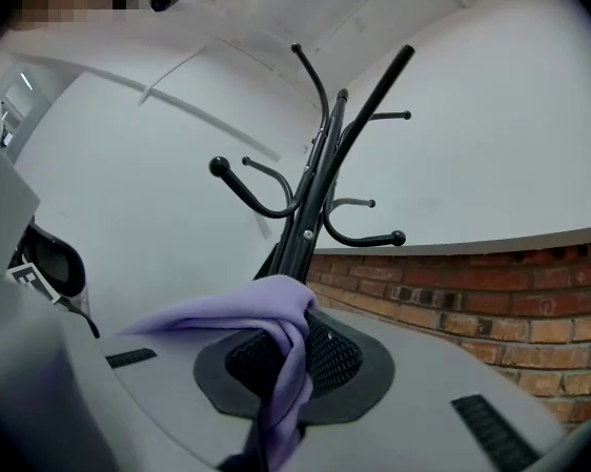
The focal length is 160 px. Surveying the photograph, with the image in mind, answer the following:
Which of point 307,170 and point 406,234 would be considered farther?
point 406,234

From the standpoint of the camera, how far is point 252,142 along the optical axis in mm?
1111

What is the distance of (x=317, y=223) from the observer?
209 millimetres

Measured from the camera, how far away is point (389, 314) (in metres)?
0.435

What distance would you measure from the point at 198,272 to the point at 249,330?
3.389 ft

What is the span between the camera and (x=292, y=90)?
129.8cm

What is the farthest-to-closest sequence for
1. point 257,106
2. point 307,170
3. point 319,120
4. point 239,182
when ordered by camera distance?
point 319,120 > point 257,106 > point 307,170 > point 239,182

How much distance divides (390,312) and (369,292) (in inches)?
4.25

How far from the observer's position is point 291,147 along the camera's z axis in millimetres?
1264

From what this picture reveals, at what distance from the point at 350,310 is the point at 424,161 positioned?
0.568 meters

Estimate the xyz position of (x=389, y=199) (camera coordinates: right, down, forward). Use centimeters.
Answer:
(28.4, -10.9, 42.9)

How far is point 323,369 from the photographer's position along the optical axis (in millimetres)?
77

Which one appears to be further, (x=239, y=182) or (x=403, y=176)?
(x=403, y=176)

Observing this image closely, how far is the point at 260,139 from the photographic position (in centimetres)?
112.8

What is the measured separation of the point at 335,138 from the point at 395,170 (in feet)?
1.042

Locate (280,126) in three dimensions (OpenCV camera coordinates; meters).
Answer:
(-0.136, -0.957, 1.214)

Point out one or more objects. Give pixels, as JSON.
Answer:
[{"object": "purple garment", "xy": [261, 309]}]

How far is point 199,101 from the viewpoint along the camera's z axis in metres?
0.882
